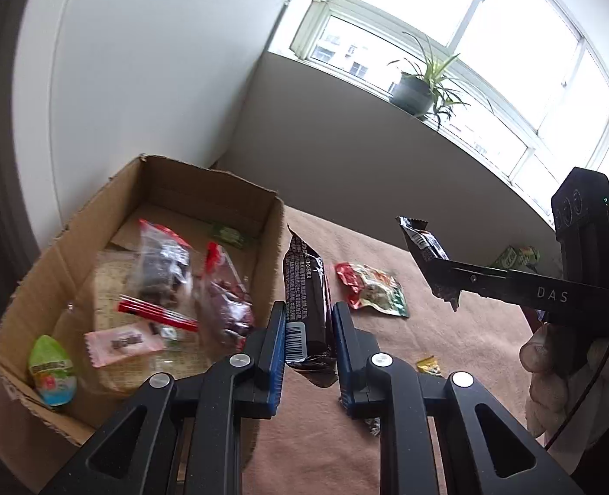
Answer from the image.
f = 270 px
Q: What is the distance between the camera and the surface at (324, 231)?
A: 37.1 cm.
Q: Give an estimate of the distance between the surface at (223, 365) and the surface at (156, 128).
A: 34.3 cm.
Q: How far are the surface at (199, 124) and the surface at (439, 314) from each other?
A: 52.2 cm.
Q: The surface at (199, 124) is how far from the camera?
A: 44.1 cm.
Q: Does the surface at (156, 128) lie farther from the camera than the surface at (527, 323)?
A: No.
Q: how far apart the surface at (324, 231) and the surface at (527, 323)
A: 53.1 cm.
